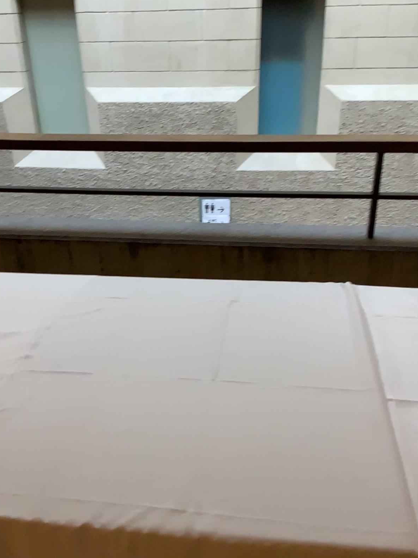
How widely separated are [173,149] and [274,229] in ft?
1.85

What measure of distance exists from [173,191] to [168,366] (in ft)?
4.49

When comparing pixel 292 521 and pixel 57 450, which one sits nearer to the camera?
pixel 292 521

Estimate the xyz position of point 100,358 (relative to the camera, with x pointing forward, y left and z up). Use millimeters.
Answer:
(1303, 253, -183)

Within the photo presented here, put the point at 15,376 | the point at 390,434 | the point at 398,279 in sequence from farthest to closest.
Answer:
1. the point at 398,279
2. the point at 15,376
3. the point at 390,434

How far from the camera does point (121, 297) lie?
1.56 meters

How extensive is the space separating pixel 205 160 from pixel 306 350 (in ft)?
4.47

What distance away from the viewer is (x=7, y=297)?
5.12 feet

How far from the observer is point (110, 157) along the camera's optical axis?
8.17ft

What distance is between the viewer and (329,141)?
7.75 ft

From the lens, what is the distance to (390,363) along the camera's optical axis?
127 cm

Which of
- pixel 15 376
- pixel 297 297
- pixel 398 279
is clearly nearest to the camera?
pixel 15 376

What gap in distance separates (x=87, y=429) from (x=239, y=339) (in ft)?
1.42

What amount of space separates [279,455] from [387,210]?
5.58 feet

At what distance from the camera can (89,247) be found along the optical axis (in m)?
2.57

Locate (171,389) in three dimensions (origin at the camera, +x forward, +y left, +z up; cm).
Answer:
(120, 8, -24)

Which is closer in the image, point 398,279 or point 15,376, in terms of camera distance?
point 15,376

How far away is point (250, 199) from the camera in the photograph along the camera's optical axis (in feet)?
8.17

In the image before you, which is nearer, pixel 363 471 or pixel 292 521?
pixel 292 521

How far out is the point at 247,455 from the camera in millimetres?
1030

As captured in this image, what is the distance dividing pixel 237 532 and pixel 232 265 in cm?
159

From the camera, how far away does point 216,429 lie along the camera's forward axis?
1.09m

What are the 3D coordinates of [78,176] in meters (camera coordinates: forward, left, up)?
(2.54, 0.59, 0.47)
